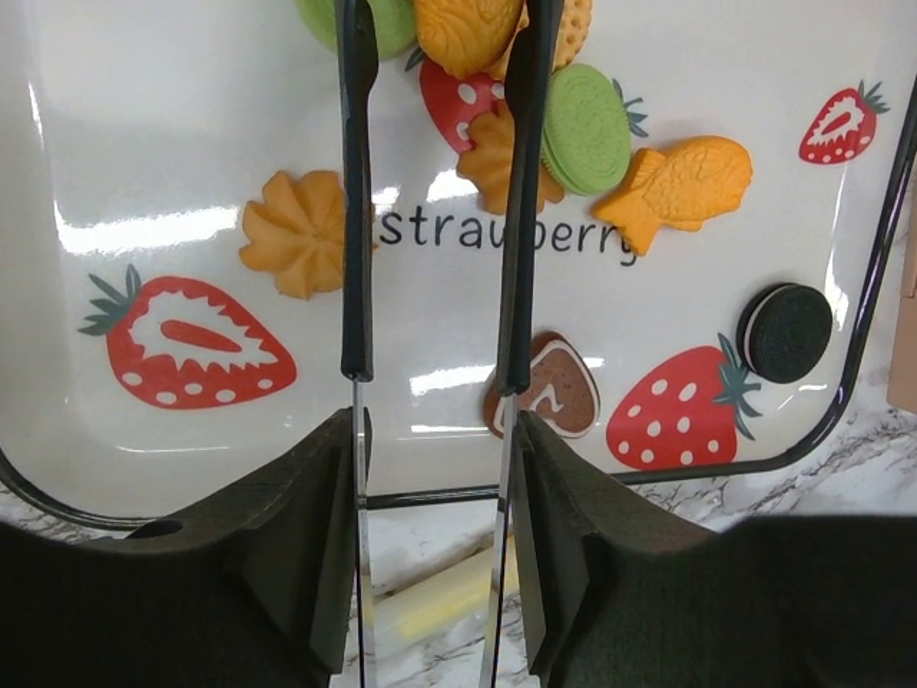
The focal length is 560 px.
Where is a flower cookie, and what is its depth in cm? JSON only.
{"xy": [294, 230], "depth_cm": 18.3}
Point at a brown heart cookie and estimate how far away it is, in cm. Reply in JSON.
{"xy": [562, 394], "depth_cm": 22.8}
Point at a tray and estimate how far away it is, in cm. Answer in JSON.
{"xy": [151, 118], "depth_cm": 16.9}
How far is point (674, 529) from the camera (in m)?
0.068
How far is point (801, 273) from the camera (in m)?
0.261
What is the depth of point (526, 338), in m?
0.129
